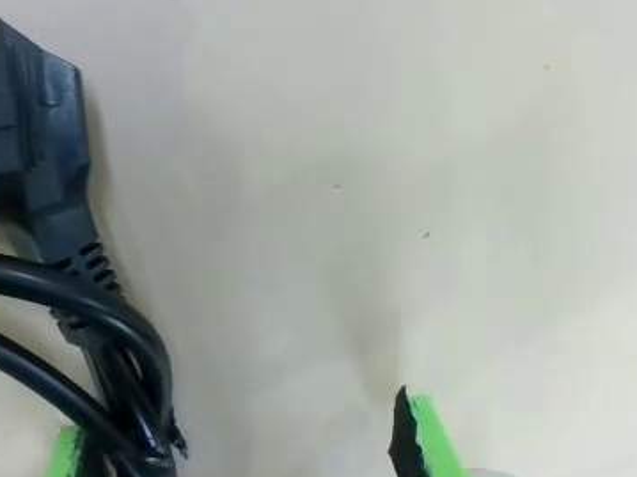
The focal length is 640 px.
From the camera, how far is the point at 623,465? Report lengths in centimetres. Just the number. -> 20.6
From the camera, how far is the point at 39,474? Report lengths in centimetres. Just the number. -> 14.2
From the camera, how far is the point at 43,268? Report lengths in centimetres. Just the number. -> 10.1
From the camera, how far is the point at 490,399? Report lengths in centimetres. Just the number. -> 17.4
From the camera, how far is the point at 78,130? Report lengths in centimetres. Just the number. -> 10.5
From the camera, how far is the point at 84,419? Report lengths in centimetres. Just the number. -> 12.1
